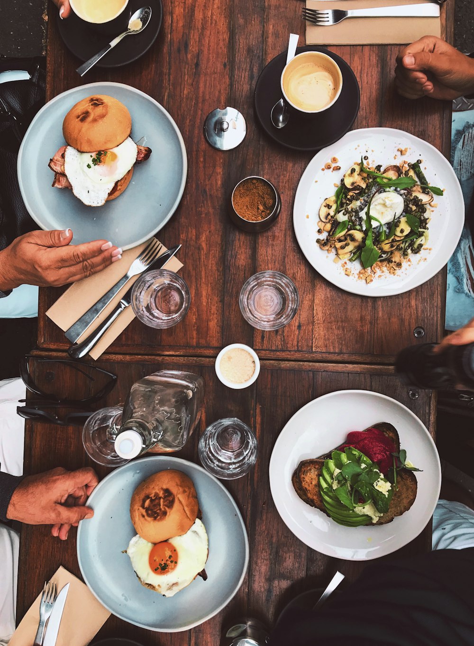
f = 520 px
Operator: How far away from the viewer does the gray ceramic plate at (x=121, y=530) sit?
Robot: Maybe 79.8 cm.
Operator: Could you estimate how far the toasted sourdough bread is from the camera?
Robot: Close to 76.0 cm.
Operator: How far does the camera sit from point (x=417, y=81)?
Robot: Close to 74.3 cm.
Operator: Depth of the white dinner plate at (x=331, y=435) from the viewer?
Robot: 78.7 cm or so.
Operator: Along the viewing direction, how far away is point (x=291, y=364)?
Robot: Estimated at 79.0 cm.
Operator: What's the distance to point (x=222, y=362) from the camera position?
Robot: 78.6 cm, roughly.
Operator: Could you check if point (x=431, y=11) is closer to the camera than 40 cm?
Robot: no
